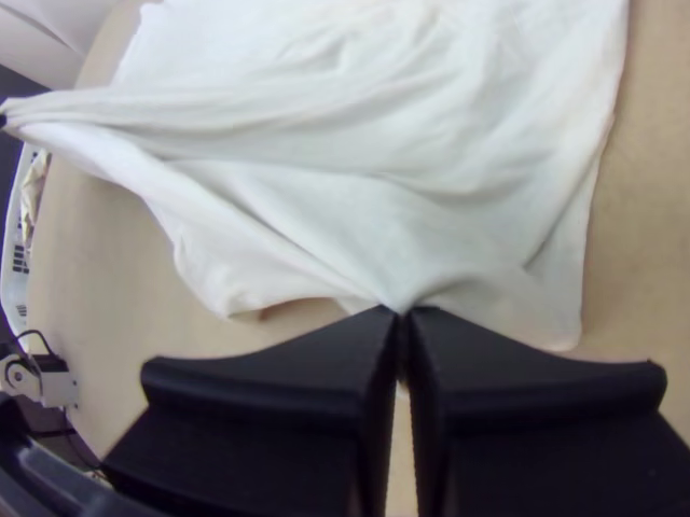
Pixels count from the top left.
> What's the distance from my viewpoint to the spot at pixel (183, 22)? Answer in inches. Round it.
15
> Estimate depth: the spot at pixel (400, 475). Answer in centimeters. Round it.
21
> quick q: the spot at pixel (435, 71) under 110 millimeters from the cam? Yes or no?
no
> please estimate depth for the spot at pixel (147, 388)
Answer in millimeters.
44
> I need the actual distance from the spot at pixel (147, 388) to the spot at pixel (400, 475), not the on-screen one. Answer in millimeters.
213
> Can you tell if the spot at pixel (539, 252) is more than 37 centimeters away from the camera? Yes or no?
no
